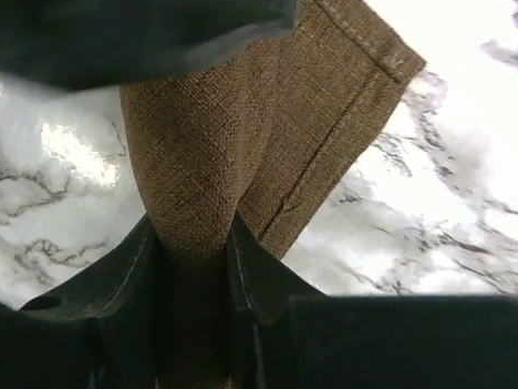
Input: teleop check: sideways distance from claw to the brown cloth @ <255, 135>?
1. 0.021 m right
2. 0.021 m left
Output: 1. 0.021 m right
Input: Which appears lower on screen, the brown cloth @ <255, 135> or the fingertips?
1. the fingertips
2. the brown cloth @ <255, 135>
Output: 1. the fingertips
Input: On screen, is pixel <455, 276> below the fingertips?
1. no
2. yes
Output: 2. yes
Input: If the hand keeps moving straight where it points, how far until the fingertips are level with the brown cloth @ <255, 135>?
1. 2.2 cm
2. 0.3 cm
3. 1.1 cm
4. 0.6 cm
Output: 1. 2.2 cm
